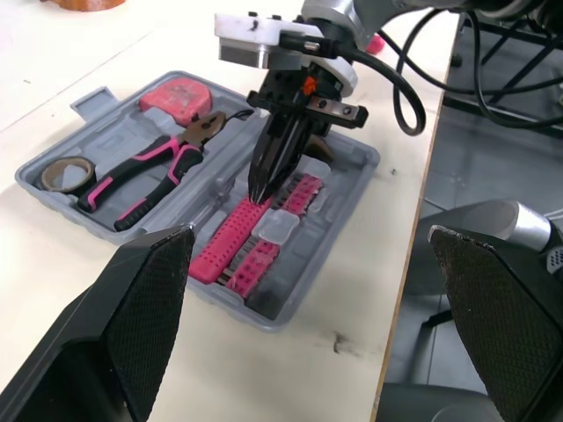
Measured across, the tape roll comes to 4.3 cm.
